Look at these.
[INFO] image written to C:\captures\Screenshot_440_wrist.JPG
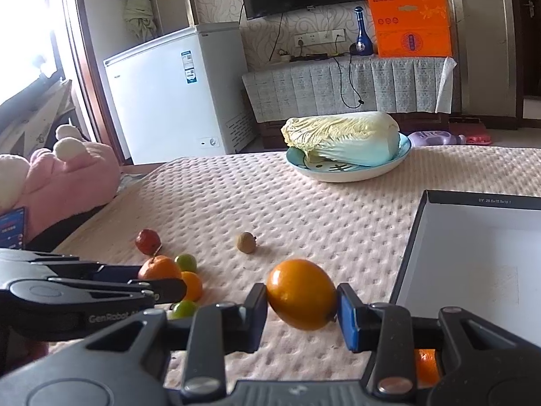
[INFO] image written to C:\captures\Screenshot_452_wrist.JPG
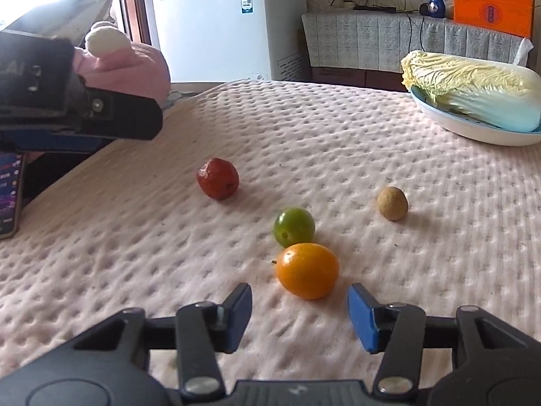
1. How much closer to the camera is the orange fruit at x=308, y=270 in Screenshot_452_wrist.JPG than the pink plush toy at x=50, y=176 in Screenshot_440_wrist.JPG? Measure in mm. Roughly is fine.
293
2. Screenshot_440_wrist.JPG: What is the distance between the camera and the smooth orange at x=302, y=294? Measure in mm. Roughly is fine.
128
